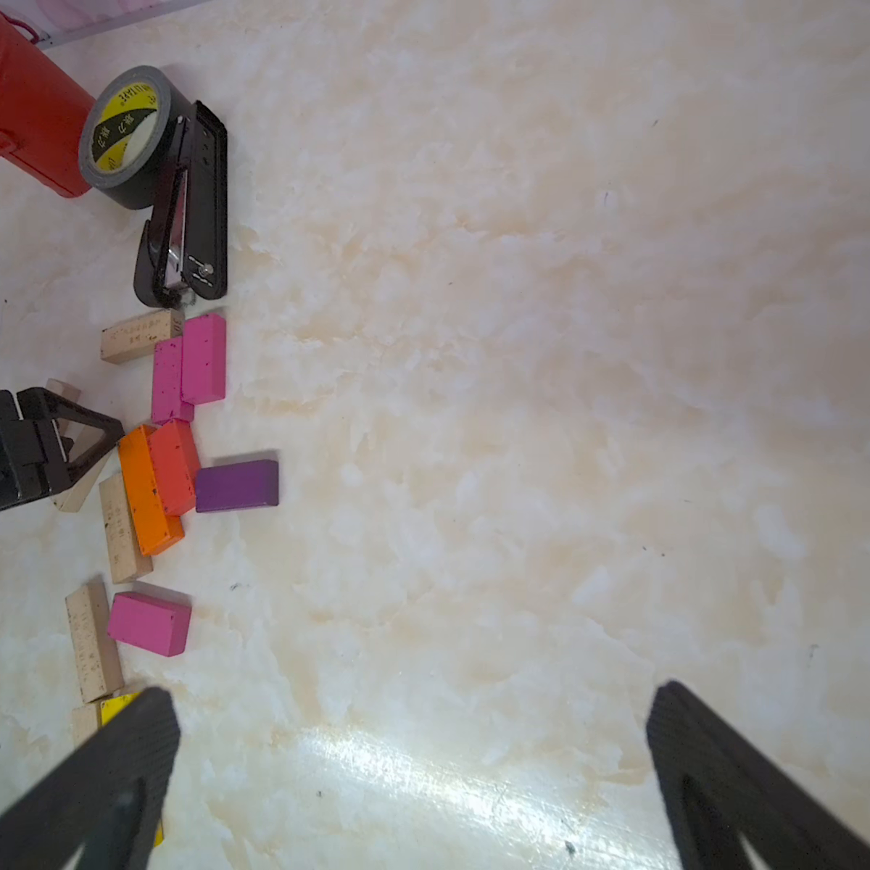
**Give the lateral move that would center the gripper on the plain wood block at column 88, row 611.
Options: 0.236 meters to the left | 0.236 meters to the right**
0.236 meters to the left

**Compute the lateral displacement of the magenta block at column 151, row 623 from the center of the fingertips.
Options: 0.176 meters to the right | 0.176 meters to the left**
0.176 meters to the left

**am i left of the purple block at column 233, row 487
Options: No | Yes**
No

**Quick one: lateral offset from the jaws to the orange block at column 156, row 527?
Options: 0.180 meters to the left | 0.180 meters to the right**
0.180 meters to the left

